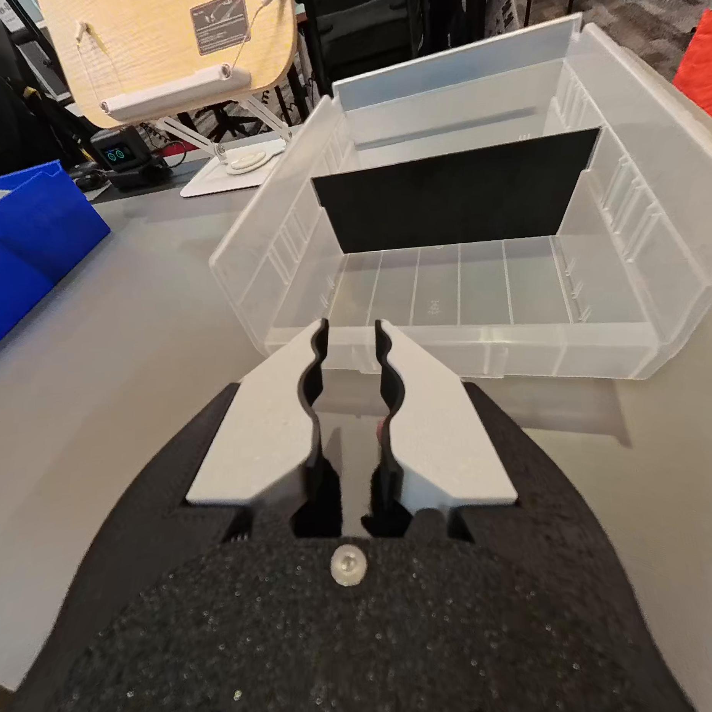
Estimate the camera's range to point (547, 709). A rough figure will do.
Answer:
around 4 centimeters
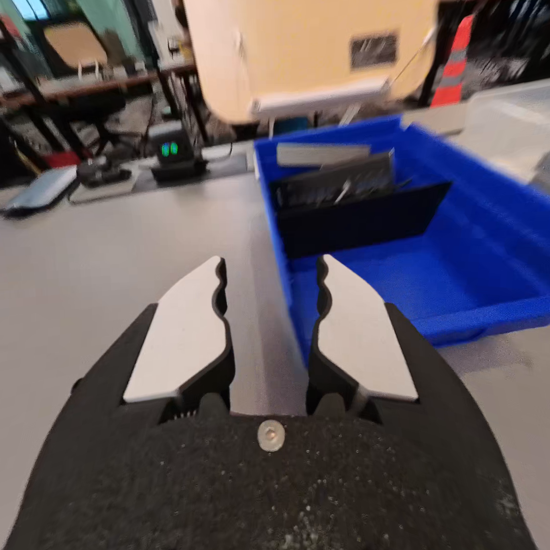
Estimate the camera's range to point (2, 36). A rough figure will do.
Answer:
around 57 centimeters
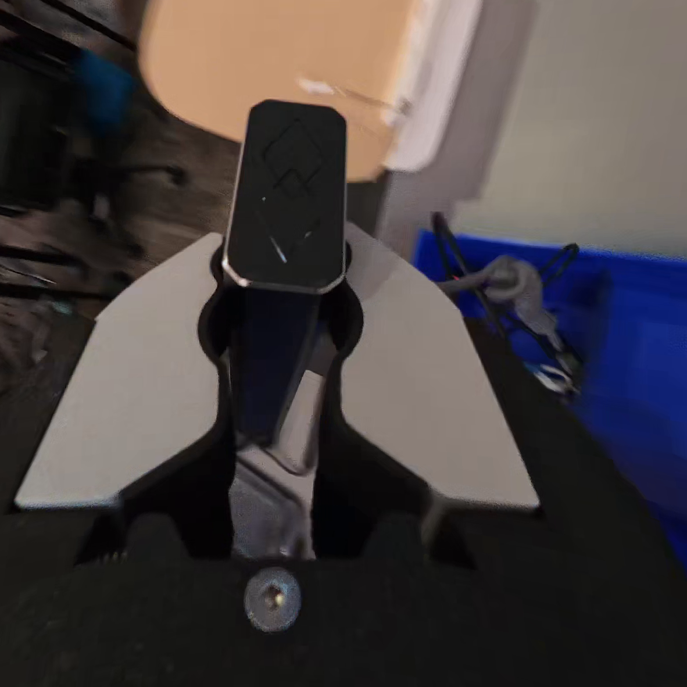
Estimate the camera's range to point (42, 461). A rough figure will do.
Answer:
around 6 centimeters
